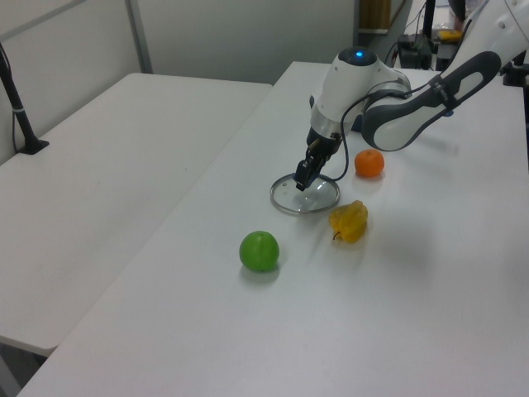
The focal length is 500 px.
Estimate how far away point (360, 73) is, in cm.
92.3
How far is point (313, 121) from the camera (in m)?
1.040
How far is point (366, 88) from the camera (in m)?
0.955
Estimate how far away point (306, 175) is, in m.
1.098
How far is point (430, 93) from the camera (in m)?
0.864
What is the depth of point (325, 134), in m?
1.032
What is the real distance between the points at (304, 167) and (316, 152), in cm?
4.1
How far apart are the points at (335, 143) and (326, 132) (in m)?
0.044
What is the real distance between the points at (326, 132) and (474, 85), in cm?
29.3
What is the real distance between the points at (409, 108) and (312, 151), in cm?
25.6
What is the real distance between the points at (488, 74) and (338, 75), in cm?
25.6
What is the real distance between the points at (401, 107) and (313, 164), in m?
0.265
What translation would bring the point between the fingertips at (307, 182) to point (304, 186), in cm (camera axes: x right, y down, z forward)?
-0.9, 1.1, -4.0
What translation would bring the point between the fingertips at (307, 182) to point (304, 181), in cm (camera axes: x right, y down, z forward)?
-1.2, 0.1, -8.1
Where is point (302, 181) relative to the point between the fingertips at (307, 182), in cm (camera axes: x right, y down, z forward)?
-1.6, 0.1, -8.3
